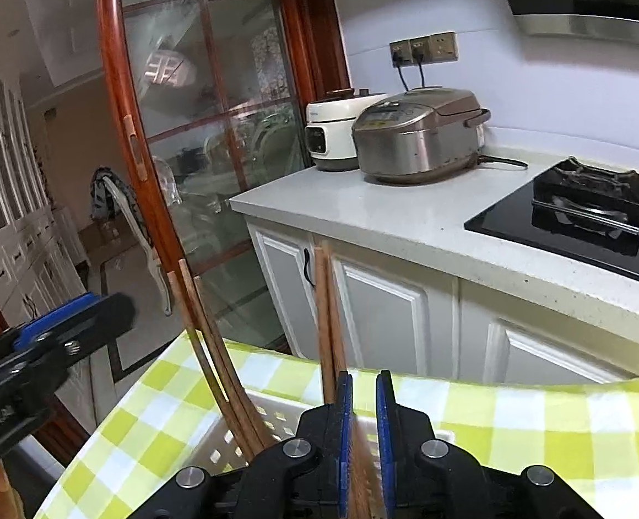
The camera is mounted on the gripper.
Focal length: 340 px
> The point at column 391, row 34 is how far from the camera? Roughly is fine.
38 inches
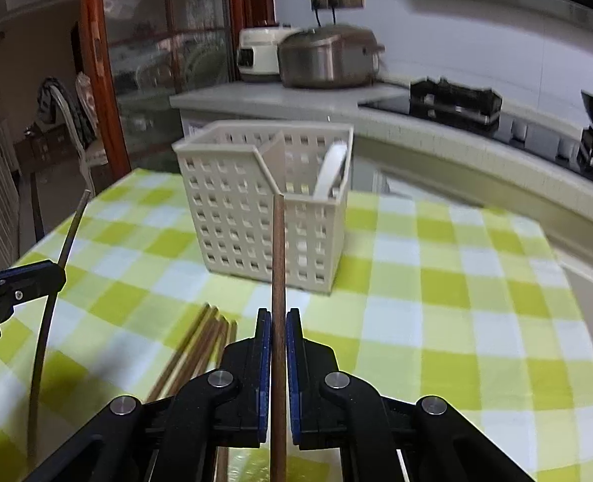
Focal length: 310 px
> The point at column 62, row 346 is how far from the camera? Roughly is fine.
9 inches
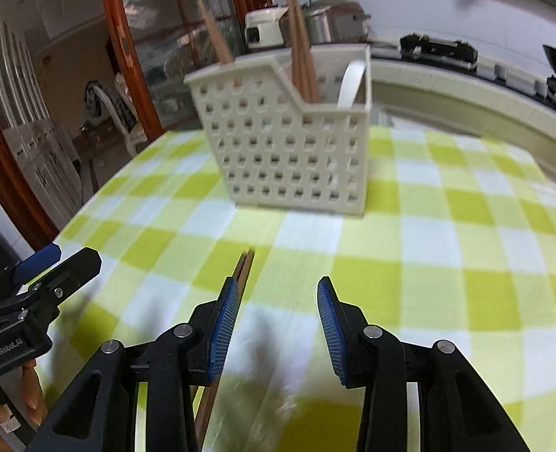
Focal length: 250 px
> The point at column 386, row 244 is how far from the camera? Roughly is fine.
8 inches
